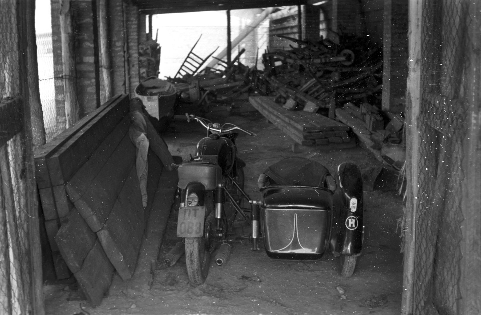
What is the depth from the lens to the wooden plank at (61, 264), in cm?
342.6
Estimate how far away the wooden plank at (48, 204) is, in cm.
333.6
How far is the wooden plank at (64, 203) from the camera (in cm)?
339.1
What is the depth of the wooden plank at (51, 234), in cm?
336.1
